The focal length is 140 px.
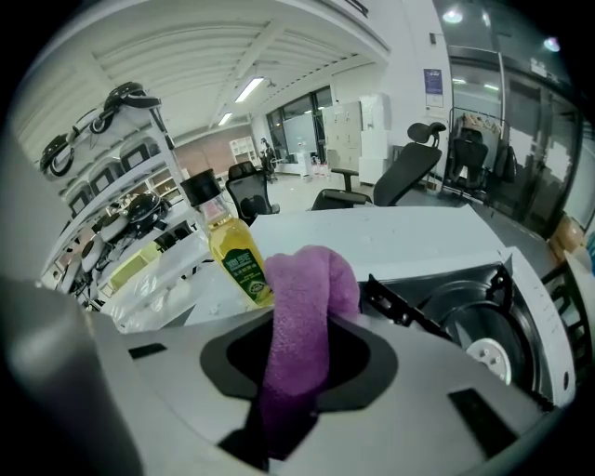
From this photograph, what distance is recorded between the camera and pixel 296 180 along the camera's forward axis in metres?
4.191

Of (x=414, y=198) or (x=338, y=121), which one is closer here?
(x=414, y=198)

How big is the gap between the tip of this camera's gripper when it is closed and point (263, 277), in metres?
0.083

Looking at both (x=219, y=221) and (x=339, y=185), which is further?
(x=339, y=185)

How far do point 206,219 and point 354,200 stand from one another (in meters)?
0.723

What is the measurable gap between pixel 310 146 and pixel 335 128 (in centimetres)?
161.4

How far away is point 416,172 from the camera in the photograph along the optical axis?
0.609m

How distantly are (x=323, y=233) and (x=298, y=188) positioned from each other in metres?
3.509

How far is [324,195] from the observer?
75.1cm

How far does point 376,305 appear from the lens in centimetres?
11.0

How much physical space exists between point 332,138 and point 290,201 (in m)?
1.655

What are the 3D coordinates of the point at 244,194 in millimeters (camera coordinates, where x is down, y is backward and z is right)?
(-554, -1632, -712)

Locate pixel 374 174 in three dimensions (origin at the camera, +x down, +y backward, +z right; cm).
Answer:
(-122.7, -233.7, 137.3)

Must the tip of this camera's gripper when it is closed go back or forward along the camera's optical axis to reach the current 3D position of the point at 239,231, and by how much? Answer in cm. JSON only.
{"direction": "forward", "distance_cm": 3.5}

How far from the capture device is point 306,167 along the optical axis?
391.2cm

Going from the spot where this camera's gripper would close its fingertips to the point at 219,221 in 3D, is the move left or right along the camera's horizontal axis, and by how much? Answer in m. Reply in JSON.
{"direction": "left", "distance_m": 0.074}

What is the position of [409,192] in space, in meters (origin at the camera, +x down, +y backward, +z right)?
(-0.802, -2.007, 1.866)

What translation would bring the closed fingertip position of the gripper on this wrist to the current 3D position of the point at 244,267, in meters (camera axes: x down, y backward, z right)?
(-0.020, -0.050, -0.060)

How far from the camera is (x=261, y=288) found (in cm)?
18.6

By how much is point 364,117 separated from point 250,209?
8.425 feet

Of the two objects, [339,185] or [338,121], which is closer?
[338,121]

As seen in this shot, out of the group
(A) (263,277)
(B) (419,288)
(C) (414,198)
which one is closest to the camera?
(B) (419,288)

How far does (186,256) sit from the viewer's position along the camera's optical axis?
1048mm

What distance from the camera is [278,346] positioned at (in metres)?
0.072

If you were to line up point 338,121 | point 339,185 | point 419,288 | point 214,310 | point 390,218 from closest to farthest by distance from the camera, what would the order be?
point 419,288 < point 214,310 < point 390,218 < point 338,121 < point 339,185

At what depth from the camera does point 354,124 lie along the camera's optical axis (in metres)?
2.099

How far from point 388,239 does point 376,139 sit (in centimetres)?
269.2
